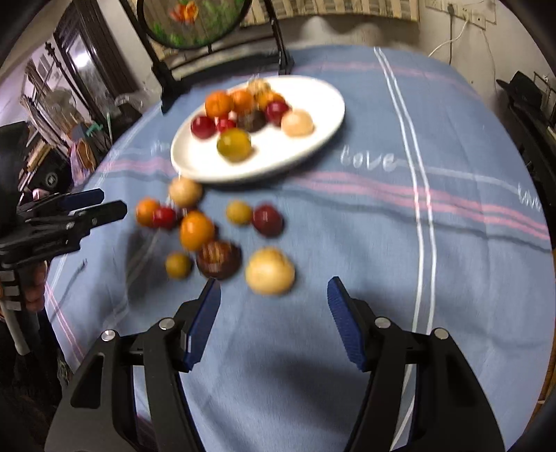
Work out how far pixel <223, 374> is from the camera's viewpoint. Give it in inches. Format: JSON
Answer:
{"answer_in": 5.7}
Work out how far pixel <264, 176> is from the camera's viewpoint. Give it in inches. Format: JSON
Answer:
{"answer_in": 8.7}
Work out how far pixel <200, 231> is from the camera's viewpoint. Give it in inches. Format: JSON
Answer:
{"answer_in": 7.8}
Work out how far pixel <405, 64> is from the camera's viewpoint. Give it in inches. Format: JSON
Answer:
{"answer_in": 11.7}
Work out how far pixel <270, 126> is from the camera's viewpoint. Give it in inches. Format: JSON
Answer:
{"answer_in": 11.2}
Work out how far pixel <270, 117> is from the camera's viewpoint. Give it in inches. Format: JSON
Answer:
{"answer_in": 10.2}
